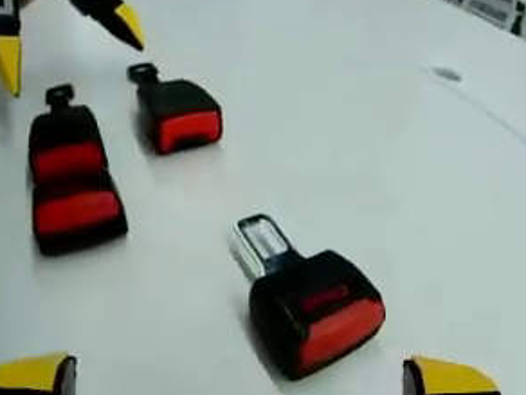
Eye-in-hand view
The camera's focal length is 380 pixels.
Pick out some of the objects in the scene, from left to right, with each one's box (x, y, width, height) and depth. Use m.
black red seatbelt buckle: [29, 85, 79, 99], 0.228 m
black red seatbelt buckle: [32, 170, 96, 86], 0.189 m
black red seatbelt buckle: [128, 63, 95, 92], 0.258 m
black red seatbelt buckle: [236, 215, 149, 166], 0.146 m

